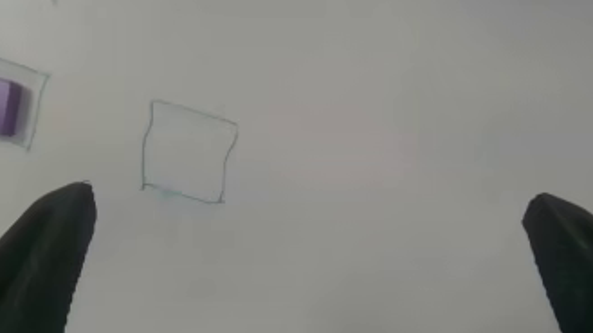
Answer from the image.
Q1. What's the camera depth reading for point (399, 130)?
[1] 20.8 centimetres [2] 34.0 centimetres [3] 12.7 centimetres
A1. 2

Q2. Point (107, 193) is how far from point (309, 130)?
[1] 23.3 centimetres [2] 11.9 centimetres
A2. 2

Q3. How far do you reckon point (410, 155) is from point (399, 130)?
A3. 1.6 centimetres

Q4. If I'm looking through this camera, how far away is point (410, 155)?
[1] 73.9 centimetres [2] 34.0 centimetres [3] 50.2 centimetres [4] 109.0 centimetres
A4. 2

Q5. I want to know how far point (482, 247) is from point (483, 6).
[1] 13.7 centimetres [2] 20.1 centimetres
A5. 1

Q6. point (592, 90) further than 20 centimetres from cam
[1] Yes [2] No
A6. 1

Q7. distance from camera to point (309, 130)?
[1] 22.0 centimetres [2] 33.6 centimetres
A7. 2

